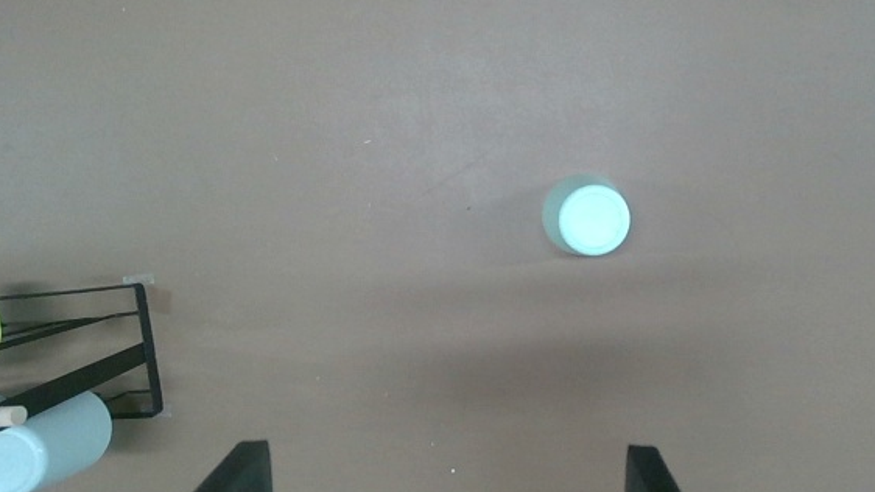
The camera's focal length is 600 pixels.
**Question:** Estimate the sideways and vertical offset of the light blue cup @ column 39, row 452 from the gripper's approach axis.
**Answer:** 0.320 metres left, then 0.126 metres down

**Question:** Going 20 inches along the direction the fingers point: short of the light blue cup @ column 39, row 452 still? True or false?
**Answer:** false

